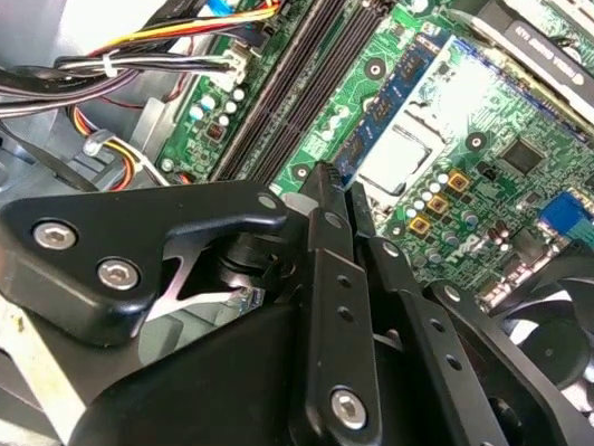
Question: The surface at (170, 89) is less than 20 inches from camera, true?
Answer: yes

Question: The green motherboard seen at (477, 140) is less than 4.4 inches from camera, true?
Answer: no

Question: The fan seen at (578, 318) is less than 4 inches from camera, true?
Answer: no

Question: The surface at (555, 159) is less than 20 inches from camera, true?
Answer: yes

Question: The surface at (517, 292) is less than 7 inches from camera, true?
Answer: no

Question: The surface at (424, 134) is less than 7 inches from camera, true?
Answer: no

